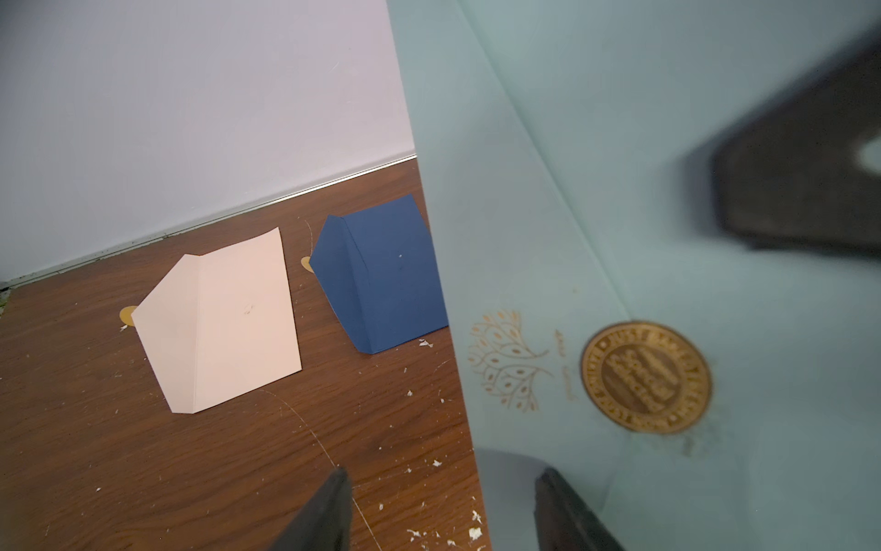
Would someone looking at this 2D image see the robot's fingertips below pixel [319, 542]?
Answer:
No.
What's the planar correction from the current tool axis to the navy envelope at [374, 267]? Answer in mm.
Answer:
Aligning the claw with the navy envelope at [374, 267] in the gripper's own frame takes 83 mm to the left and 54 mm down.
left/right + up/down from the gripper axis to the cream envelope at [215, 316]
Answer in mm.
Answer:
Move 272 mm to the left and 97 mm down.
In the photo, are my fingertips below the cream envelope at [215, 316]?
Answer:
Yes.
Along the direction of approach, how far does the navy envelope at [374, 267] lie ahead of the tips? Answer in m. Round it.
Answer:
Close to 0.30 m.
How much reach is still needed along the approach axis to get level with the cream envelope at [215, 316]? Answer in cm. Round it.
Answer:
The cream envelope at [215, 316]: 26 cm.
